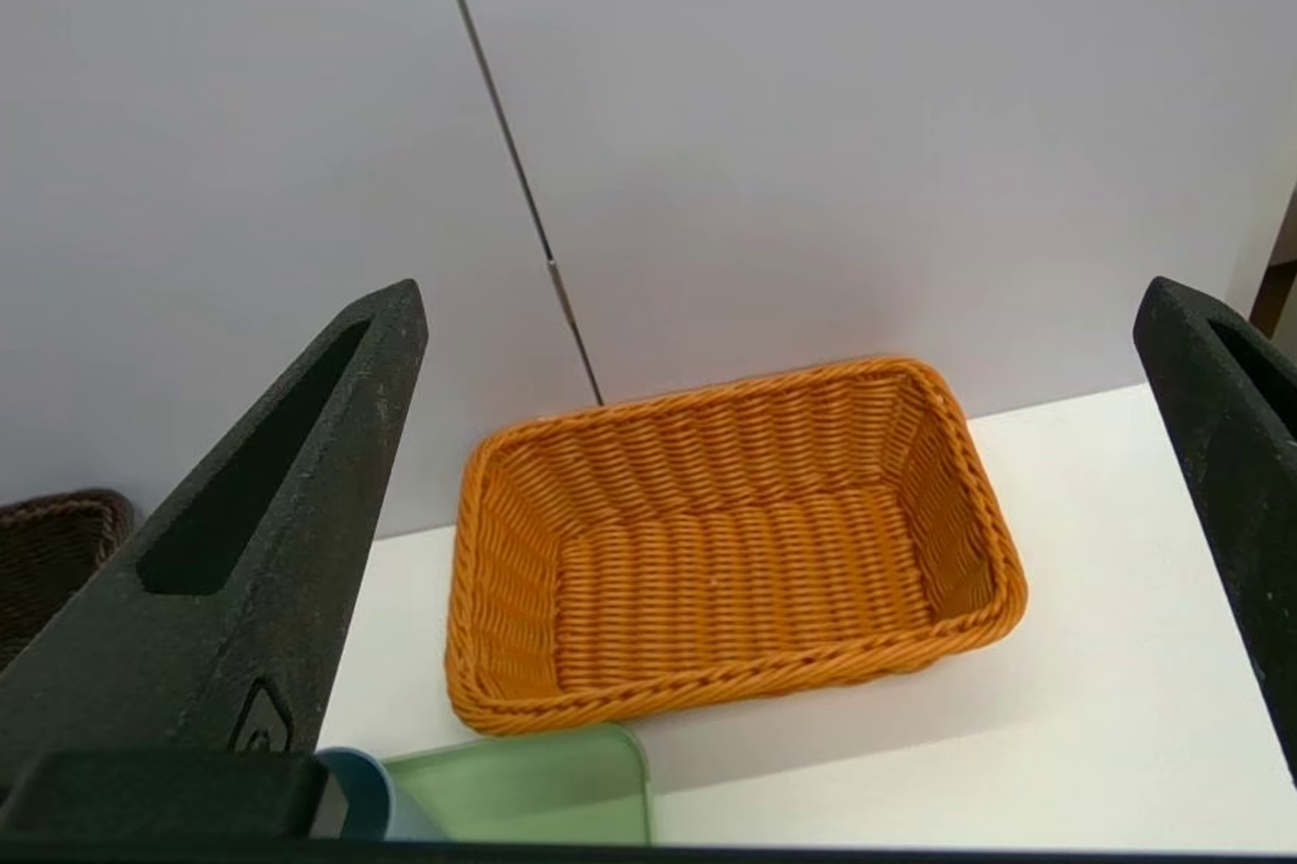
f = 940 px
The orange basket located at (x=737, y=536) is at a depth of 60.9 centimeters.
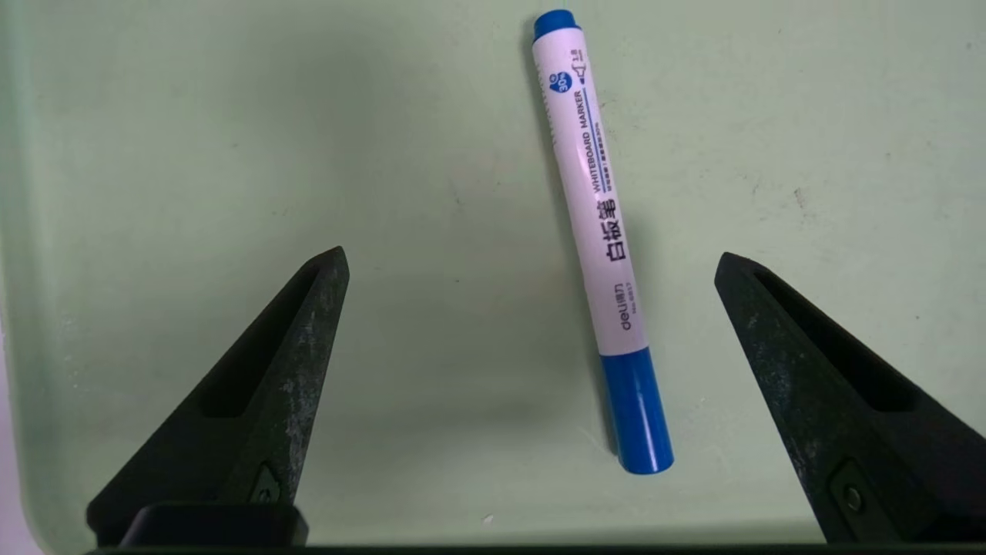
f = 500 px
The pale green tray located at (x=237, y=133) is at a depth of 17.4 centimeters.
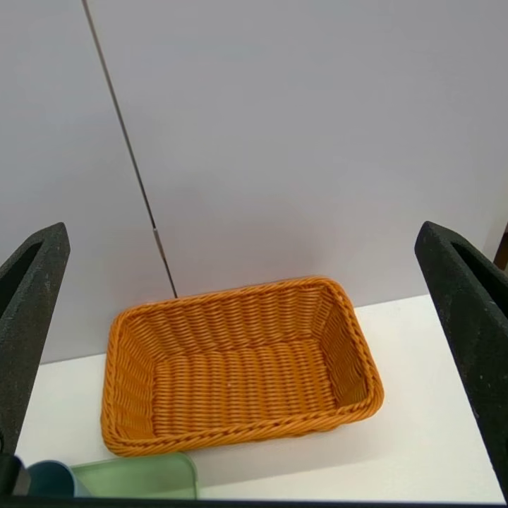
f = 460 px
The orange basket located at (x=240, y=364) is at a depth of 61.2 centimeters.
